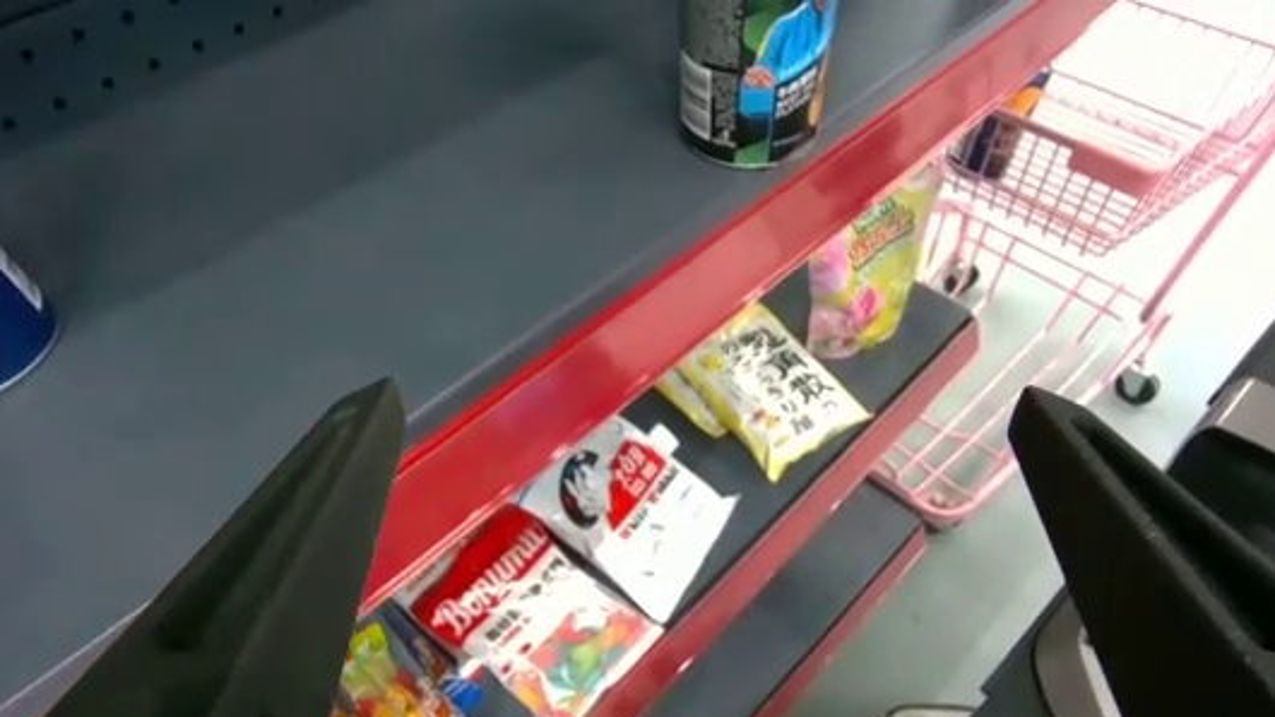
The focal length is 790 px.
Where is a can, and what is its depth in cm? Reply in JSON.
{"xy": [754, 39], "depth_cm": 31.8}
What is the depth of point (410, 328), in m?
0.305
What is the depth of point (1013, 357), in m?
1.492
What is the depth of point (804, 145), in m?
0.363
